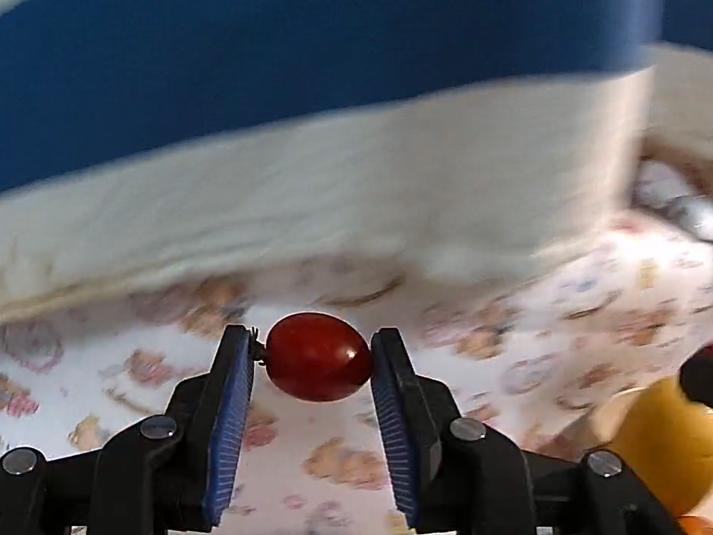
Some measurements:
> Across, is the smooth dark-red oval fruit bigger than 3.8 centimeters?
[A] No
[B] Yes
[A]
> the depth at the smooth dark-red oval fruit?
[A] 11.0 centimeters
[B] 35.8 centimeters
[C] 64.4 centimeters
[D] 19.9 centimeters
[A]
